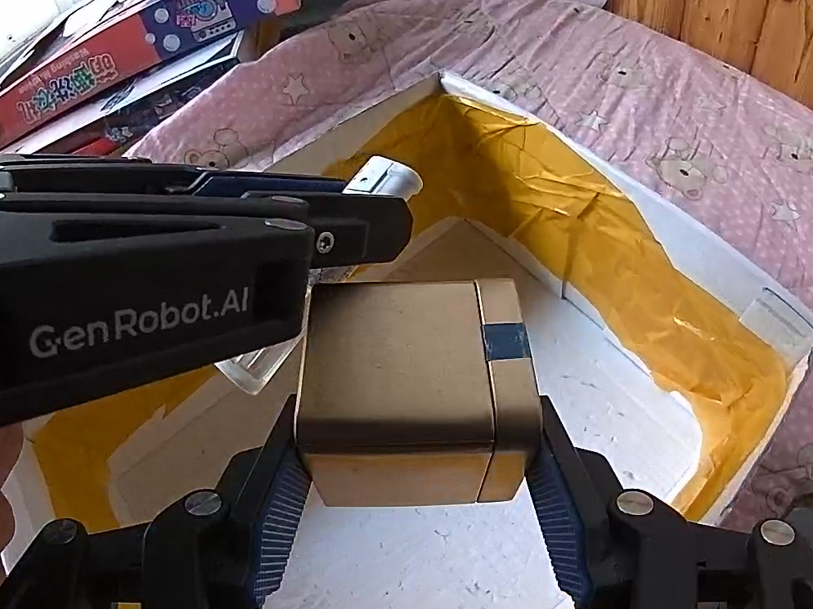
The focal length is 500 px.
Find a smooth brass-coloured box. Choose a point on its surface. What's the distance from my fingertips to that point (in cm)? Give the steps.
Where the fingertips would meet: pixel (421, 415), depth ≈ 12.9 cm
Smooth brass-coloured box: pixel (410, 392), depth ≈ 10.2 cm
Ahead = object depth - fingertip depth = 10.2 - 12.9 = -2.7 cm
Right of the fingertips ≈ -0.2 cm
Down from the fingertips ≈ -1.3 cm
Distance = √(ahead² + right² + down²) = √((-2.7)² + (-0.2)² + (-1.3)²) = 3.0 cm
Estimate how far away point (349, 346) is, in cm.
11.1
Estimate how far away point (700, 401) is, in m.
0.226
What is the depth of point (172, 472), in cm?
26.7
